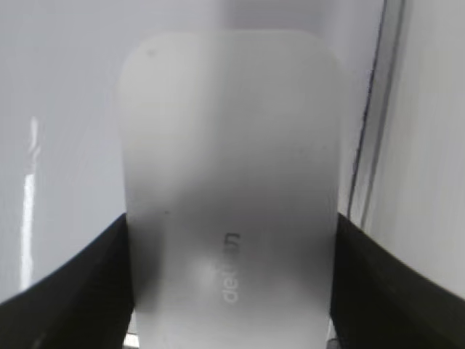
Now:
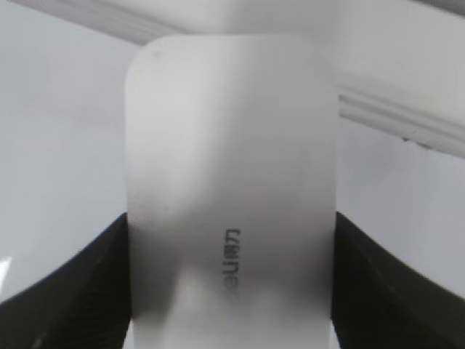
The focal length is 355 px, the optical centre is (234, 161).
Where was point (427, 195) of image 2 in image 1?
out of view
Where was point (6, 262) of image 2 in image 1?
out of view
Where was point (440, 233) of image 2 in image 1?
out of view
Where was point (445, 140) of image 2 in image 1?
out of view
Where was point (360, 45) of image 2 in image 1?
out of view
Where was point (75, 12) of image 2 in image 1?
out of view
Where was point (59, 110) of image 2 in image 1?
out of view
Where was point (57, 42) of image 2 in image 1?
out of view
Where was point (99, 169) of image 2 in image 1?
out of view
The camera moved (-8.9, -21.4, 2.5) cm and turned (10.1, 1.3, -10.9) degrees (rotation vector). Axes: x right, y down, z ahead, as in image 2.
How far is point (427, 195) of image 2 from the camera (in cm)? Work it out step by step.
Same point in image 1: out of view, so can't triangulate
Estimated depth ≈ 25.3 cm
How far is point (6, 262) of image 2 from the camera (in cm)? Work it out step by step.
Same point in image 1: out of view, so can't triangulate
Estimated depth ≈ 26.5 cm
